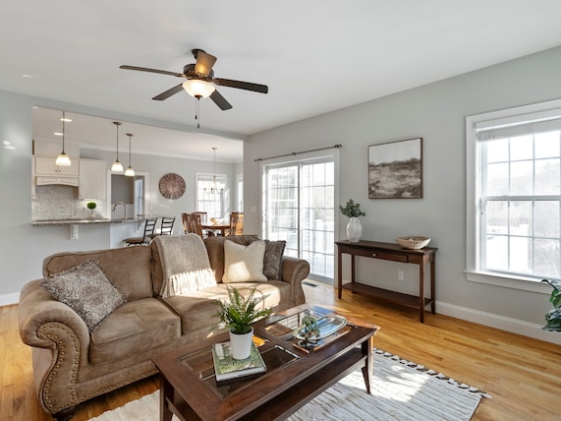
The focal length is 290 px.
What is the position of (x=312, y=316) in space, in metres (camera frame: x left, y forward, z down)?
(-0.23, 2.01, 0.73)

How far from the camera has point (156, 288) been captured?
2710 mm

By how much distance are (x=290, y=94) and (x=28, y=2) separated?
2.55 m

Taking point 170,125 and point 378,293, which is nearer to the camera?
point 378,293

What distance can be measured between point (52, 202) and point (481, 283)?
8.16 m

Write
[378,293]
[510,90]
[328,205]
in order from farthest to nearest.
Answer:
[328,205]
[378,293]
[510,90]

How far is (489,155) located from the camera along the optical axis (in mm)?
3025

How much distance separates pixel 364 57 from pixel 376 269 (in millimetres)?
2593

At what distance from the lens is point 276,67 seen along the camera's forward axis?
3.05 meters

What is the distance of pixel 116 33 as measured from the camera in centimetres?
250

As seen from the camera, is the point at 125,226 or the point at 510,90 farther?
the point at 125,226

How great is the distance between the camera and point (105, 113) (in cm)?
443

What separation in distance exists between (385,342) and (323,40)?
2.78 metres

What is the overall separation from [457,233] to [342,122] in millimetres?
2217

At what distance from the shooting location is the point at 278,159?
5341 millimetres

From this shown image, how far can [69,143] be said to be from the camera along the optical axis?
6692mm

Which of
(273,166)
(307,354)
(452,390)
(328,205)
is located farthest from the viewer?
(273,166)

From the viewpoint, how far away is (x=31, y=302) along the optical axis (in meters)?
1.84

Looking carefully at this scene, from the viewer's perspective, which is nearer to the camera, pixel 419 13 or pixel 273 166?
pixel 419 13

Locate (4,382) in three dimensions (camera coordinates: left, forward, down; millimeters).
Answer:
(1969, 2166, 1226)

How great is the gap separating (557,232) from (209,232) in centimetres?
620

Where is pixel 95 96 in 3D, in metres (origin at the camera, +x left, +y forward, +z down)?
(2.42, 3.93, -1.49)

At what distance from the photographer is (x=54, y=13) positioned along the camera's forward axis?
2.26 metres
